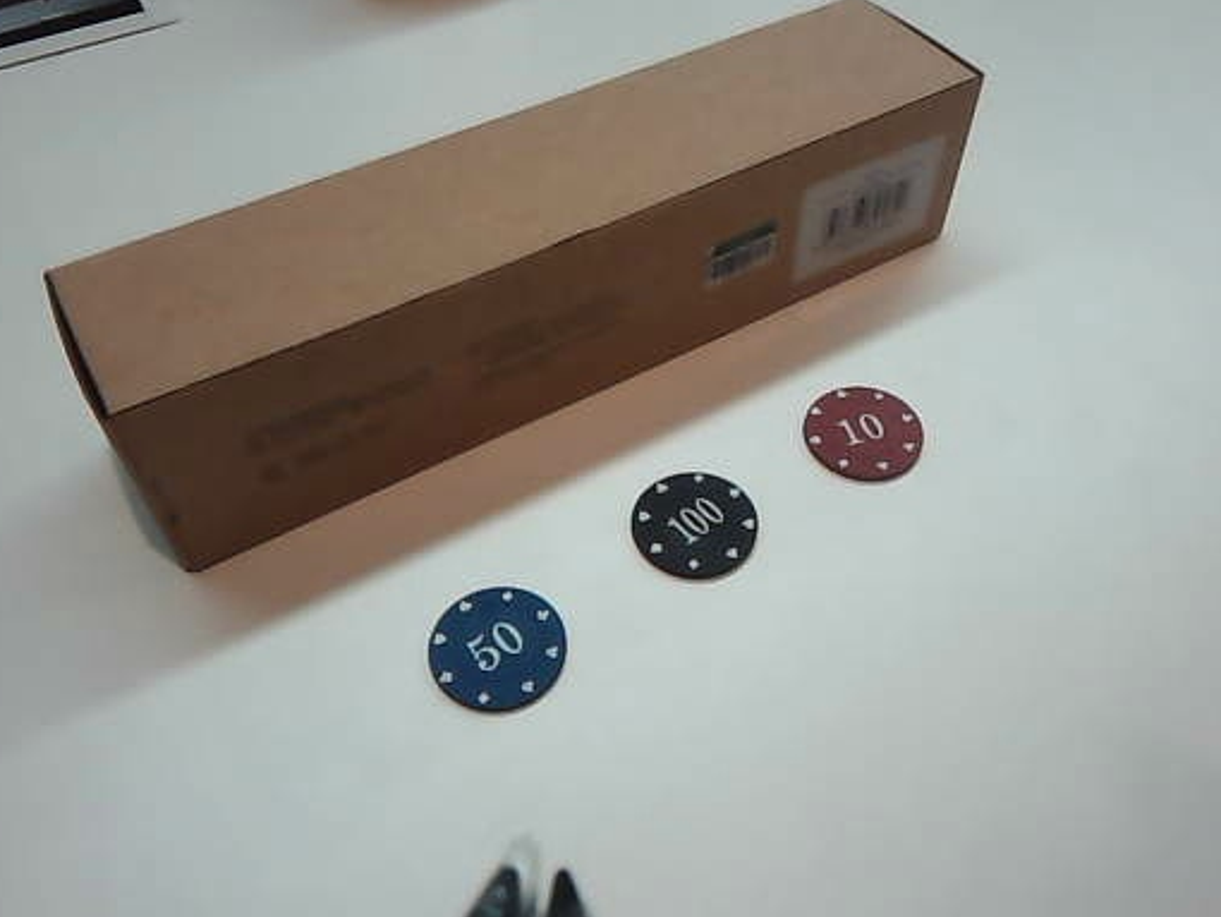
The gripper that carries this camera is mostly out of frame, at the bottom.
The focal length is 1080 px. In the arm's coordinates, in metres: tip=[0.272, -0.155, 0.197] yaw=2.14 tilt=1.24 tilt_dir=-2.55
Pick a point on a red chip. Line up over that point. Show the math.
Red chip: at (860, 432)
Where the gripper would land: below the image
Offset right in the image ≈ 0.072 m
Offset up in the image ≈ 0.211 m
Image right, in the arm's axes = (cos(yaw), sin(yaw)) = (cos(2.14), sin(2.14)) = (-0.539, 0.842)
Image up, in the arm's axes = (-sin(yaw), cos(yaw)) = (-0.842, -0.539)
Move = offset right × image right + offset up × image up = 0.072 × (-0.539, 0.842) + 0.211 × (-0.842, -0.539) = (-0.216, -0.053) m
Goal = tip + move = (0.272, -0.155) + (-0.216, -0.053) = (0.056, -0.208) m
Distance to move = √((-0.216)² + (-0.053)²) = 0.222 m
Already lined up (within 0.02 m)? 0.222 ≥ 0.02, so no
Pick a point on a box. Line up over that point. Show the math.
Box: at (499, 262)
Where the gripper would land: below the image
Offset right in the image ≈ -0.036 m
Offset up in the image ≈ 0.211 m
Image right, in the arm's axes = (cos(yaw), sin(yaw)) = (cos(2.14), sin(2.14)) = (-0.539, 0.842)
Image up, in the arm's axes = (-sin(yaw), cos(yaw)) = (-0.842, -0.539)
Move = offset right × image right + offset up × image up = -0.036 × (-0.539, 0.842) + 0.211 × (-0.842, -0.539) = (-0.158, -0.144) m
Goal = tip + move = (0.272, -0.155) + (-0.158, -0.144) = (0.114, -0.299) m
Distance to move = √((-0.158)² + (-0.144)²) = 0.214 m
Already lined up (within 0.02 m)? 0.214 ≥ 0.02, so no
